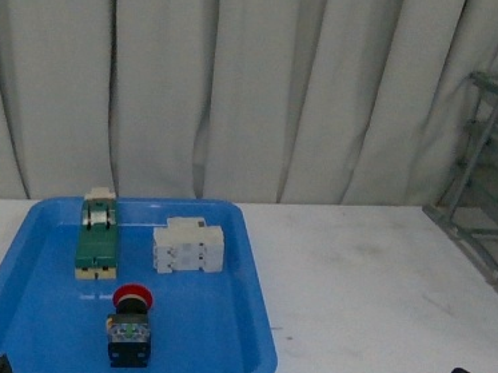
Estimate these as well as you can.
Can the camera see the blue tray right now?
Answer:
yes
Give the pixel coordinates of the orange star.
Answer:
not in the image
